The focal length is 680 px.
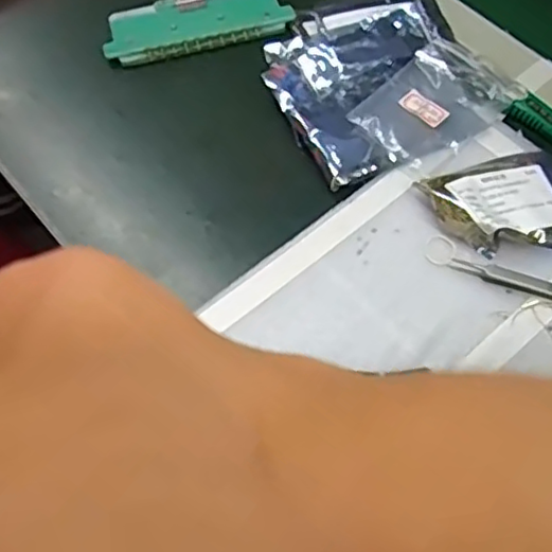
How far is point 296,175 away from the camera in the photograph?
496 mm

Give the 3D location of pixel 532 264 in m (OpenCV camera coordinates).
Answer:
(0.169, -0.008, 0.446)

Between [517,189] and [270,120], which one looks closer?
[517,189]

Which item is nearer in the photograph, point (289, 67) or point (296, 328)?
point (296, 328)

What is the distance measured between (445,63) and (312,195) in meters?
0.156

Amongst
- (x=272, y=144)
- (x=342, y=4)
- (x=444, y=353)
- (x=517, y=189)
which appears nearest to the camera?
(x=444, y=353)

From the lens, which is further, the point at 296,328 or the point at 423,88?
the point at 423,88

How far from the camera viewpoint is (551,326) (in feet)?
1.391

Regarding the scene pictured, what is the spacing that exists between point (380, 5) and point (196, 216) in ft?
0.784

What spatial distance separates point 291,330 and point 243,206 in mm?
108

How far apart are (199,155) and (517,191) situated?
0.229 metres

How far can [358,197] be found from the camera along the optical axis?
0.479 m

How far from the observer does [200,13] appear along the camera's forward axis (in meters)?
0.579

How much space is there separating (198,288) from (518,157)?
24.5 cm

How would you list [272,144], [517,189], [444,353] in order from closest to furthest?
1. [444,353]
2. [517,189]
3. [272,144]

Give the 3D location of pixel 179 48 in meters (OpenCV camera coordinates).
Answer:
(-0.078, -0.185, 0.564)

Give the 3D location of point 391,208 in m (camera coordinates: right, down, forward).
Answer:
(0.080, -0.047, 0.472)

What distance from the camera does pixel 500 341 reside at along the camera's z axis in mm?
417

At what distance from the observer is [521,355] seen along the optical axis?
416 millimetres

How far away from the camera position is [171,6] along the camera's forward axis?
1.910ft

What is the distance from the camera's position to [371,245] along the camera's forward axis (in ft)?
1.511

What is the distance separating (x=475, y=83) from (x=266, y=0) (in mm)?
192

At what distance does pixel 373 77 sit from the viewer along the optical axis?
1.714 ft
